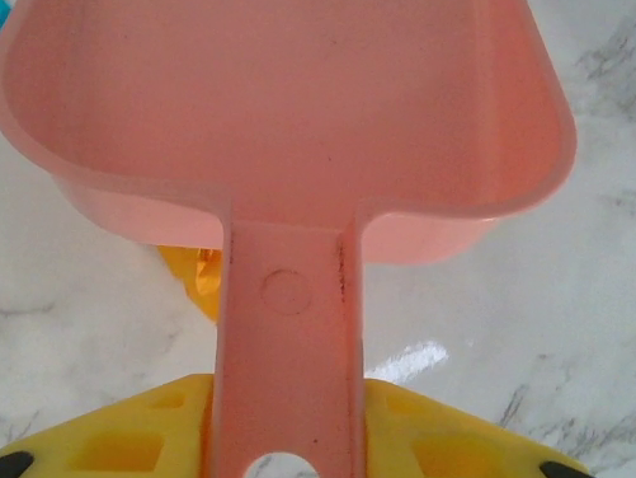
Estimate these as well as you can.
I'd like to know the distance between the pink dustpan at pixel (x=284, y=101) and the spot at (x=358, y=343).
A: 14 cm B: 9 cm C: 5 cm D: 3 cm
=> B
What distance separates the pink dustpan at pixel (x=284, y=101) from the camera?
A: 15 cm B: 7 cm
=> A
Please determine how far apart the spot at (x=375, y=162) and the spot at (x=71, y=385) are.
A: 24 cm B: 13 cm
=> B
